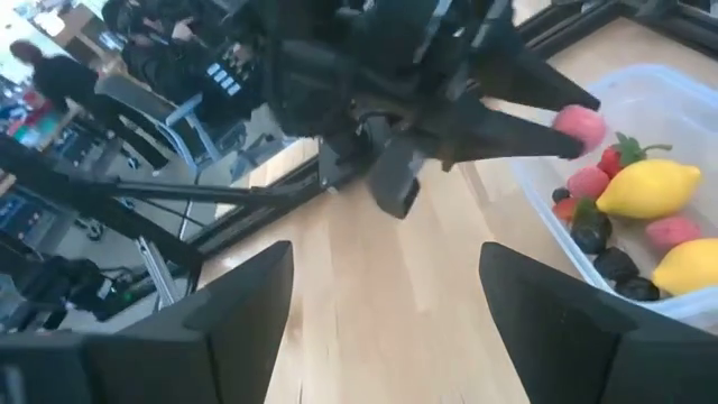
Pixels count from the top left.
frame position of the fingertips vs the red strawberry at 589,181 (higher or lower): lower
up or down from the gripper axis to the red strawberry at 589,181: down
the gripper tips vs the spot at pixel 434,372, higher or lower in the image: higher
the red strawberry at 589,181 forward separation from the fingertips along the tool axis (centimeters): 19.0
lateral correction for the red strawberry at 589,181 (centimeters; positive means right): +17.9
